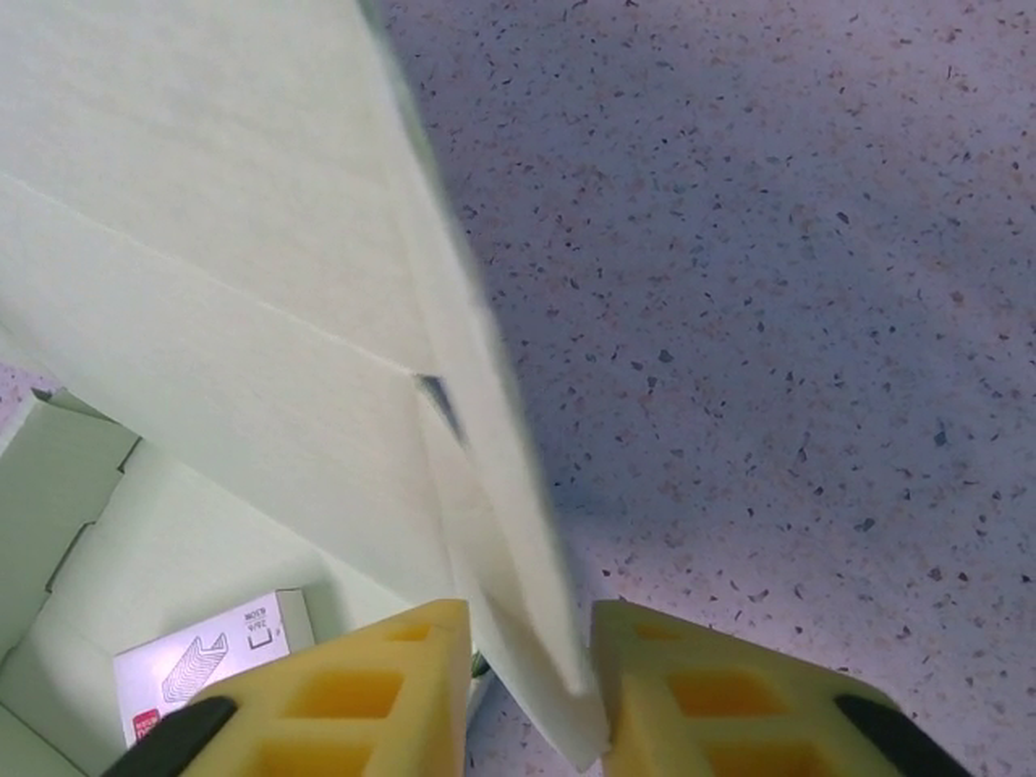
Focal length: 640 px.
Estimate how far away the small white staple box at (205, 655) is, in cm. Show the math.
Physical size ~ 5.8 cm
Edges: (119, 703), (303, 601)
Size in pixels = sqrt((303 - 119)**2 + (703 - 601)**2) = 210 px
Depth = focal length * physical size / size in pixels = 640 * 5.8 / 210 = 17.7 cm
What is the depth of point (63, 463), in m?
0.19
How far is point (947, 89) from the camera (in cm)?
19.8
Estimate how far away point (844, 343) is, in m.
0.18
